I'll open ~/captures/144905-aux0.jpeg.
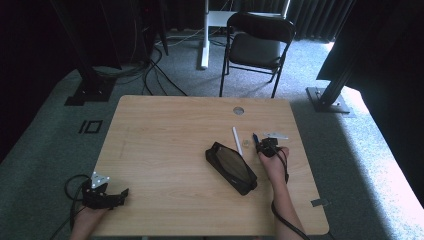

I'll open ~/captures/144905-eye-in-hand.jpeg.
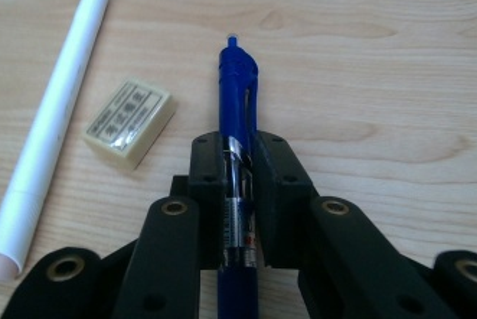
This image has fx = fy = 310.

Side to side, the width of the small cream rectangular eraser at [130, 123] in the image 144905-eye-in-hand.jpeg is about one inch.
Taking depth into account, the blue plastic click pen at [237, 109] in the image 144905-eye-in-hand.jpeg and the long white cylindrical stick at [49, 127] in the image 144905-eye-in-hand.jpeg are three inches apart.
